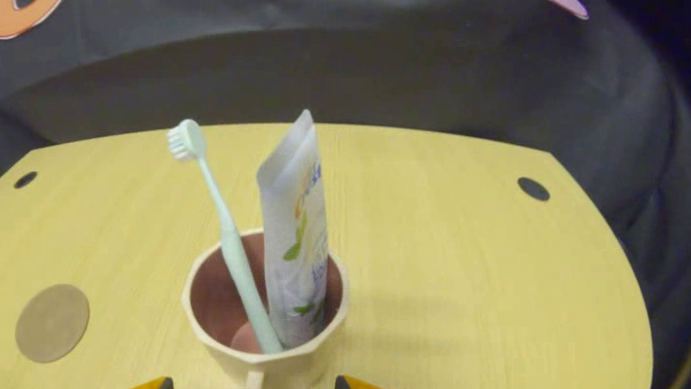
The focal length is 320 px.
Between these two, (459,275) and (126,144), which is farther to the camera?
(126,144)

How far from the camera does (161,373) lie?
0.158m

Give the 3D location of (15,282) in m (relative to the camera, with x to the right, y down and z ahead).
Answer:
(-0.367, 0.096, 0.187)

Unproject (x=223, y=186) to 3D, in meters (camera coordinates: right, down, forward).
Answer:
(-0.139, -0.013, 0.341)

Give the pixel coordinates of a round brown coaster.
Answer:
[52,322]

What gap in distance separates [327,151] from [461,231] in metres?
0.210

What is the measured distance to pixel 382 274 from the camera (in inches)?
10.19

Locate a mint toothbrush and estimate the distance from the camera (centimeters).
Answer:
(236,255), 13.9 centimeters

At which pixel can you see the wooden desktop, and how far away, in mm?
(482, 299), 246 mm

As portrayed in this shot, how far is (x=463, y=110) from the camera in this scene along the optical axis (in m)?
0.494

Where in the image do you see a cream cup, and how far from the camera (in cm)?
(297, 368), 12.3 cm

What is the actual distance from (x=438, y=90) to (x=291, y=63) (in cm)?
23.2

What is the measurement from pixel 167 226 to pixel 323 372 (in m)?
0.226

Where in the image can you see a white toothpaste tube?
(295,231)

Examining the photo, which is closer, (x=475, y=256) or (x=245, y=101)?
(x=475, y=256)

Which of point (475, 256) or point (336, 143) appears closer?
point (475, 256)

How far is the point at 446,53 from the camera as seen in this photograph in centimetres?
42.0

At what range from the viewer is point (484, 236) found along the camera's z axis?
310mm

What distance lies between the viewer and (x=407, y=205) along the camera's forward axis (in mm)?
338

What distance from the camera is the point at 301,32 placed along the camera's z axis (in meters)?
0.398

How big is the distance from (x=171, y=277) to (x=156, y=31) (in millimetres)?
425

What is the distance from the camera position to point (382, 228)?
305mm
